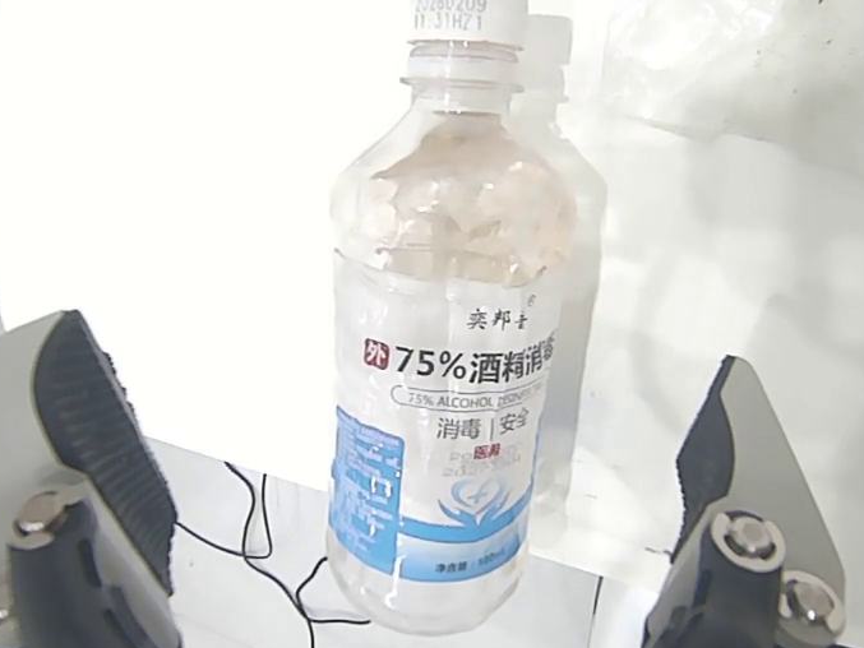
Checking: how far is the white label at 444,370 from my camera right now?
About 15.3 centimeters.
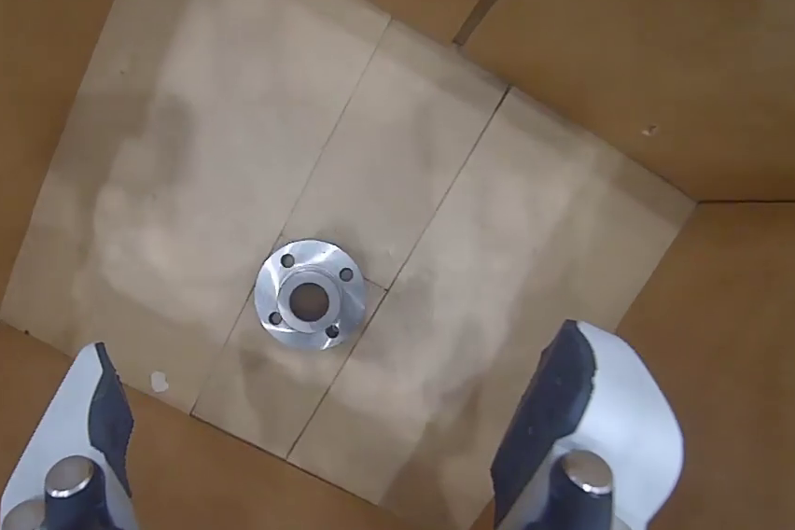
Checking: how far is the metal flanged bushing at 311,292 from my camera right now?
About 21.6 centimeters.
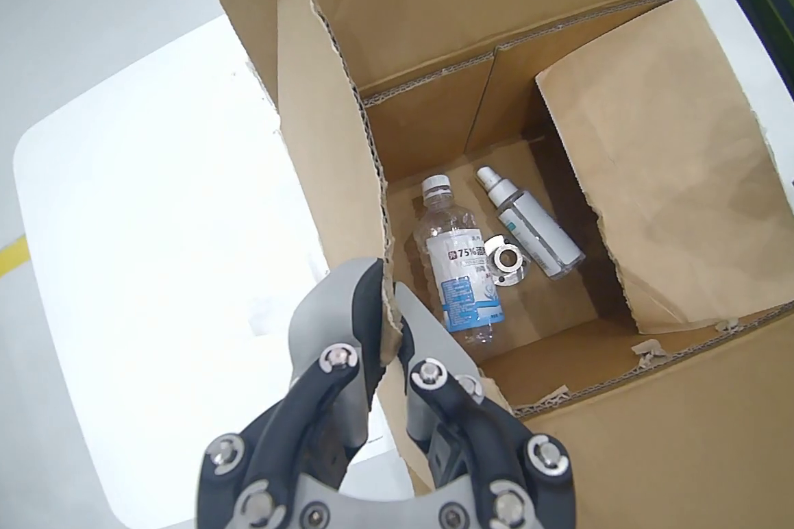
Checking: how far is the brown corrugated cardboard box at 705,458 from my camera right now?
About 16.7 centimeters.
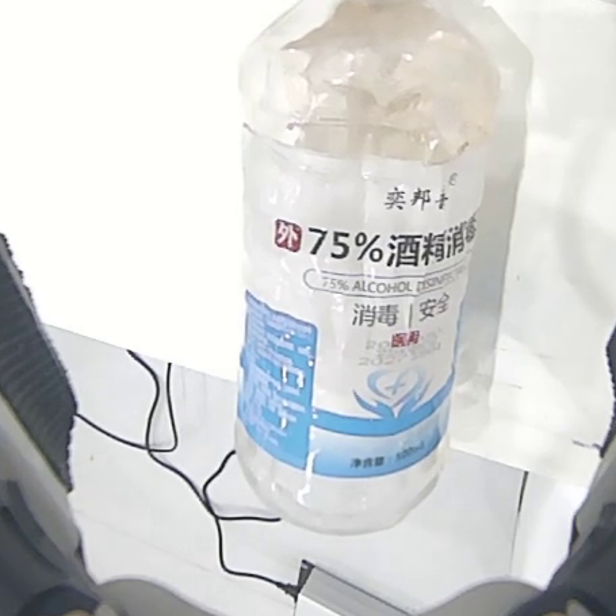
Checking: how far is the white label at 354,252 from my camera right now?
About 15.2 centimeters.
